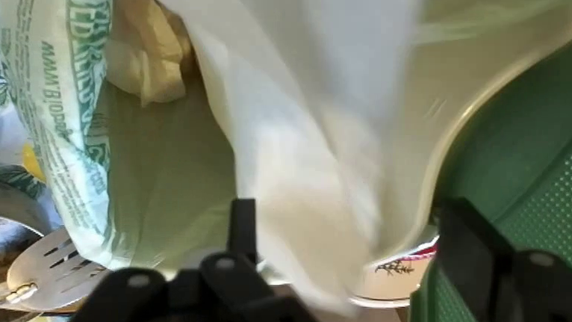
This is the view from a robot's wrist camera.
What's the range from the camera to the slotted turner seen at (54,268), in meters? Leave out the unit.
0.463
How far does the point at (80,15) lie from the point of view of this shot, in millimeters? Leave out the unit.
187
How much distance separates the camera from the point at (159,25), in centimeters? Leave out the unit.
35.7
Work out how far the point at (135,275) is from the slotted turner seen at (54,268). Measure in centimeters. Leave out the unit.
39.5
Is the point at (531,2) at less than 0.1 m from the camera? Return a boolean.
false
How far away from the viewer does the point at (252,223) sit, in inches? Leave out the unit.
5.7
